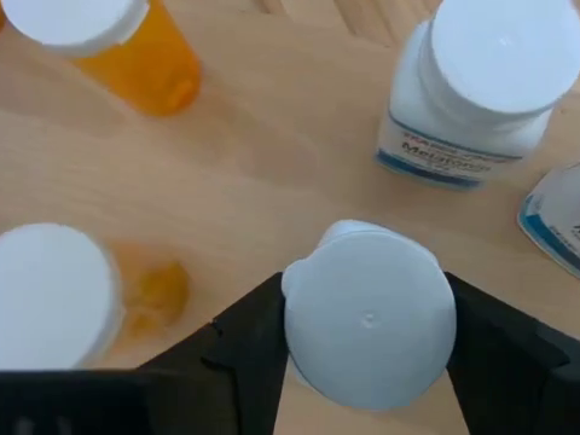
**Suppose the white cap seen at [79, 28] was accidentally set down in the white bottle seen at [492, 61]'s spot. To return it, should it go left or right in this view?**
left

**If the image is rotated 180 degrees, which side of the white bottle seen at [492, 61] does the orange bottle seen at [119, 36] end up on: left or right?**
right

